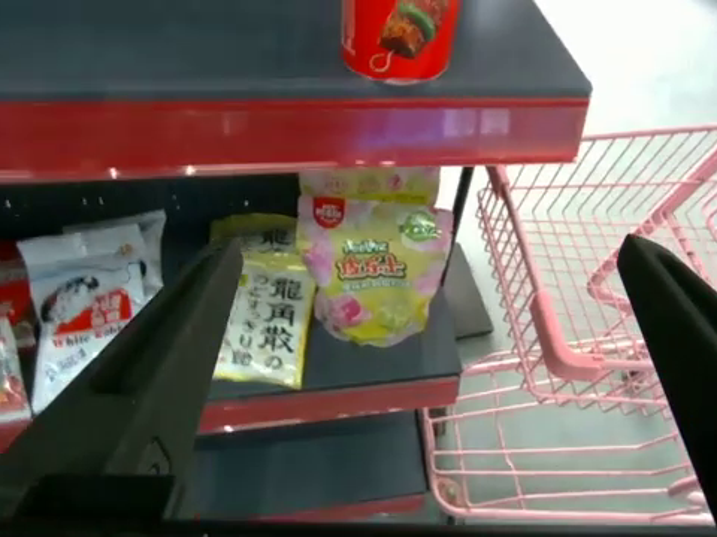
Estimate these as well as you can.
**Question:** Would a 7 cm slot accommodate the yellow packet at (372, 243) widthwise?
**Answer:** no

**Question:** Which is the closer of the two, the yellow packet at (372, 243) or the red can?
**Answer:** The closer one is the red can.

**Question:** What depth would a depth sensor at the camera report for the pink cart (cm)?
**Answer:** Estimated at 71.5 cm.

